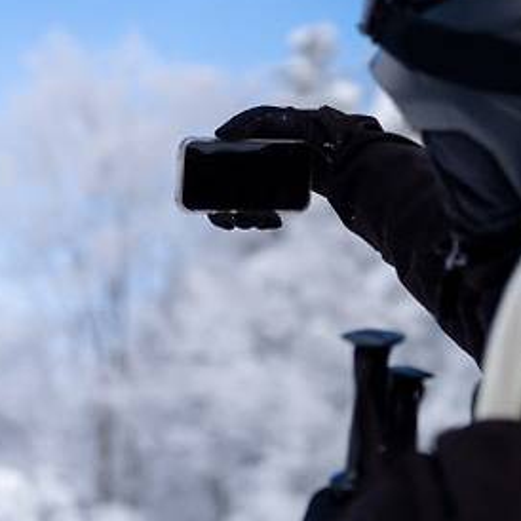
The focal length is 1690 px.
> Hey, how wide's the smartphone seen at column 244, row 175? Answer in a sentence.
A grasp on the smartphone seen at column 244, row 175 requires a jaw opening of about 6 centimetres.
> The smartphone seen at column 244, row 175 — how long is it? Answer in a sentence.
In the real world, the longest dimension of the smartphone seen at column 244, row 175 is about 13 centimetres.
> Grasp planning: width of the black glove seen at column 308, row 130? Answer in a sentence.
For the black glove seen at column 308, row 130, the width is 10 centimetres.
